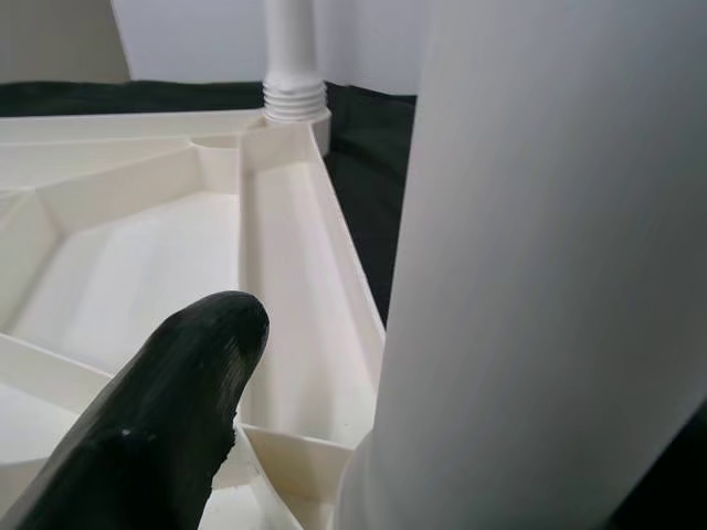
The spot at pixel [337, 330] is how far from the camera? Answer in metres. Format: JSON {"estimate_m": 0.183}
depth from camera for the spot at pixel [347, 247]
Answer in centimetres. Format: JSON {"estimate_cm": 21.1}
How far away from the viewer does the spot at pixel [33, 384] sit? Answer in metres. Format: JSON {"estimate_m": 0.160}
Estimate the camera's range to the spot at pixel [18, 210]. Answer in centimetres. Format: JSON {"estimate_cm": 22.6}
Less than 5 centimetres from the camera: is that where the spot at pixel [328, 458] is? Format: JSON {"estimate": false}
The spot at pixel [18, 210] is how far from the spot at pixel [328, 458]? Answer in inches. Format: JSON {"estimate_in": 8.4}
